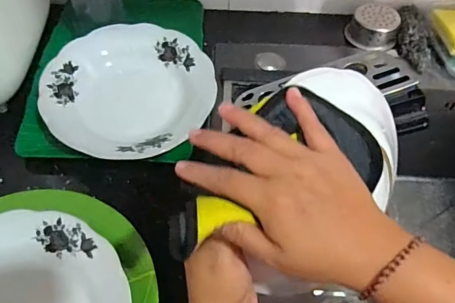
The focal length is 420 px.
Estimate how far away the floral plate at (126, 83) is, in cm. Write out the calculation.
Edge pixels: (37, 91), (217, 91)
True span ≈ 22.3 cm
Apparent span = 217 - 37 = 180 px
Depth = focal length × true span / apparent span = 420 × 22.3 / 180 = 52.0 cm
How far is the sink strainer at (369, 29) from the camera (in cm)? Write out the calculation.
Edge pixels: (345, 26), (400, 26)
True span ≈ 8.0 cm
Apparent span = 400 - 345 = 55 px
Depth = focal length × true span / apparent span = 420 × 8.0 / 55 = 61.1 cm
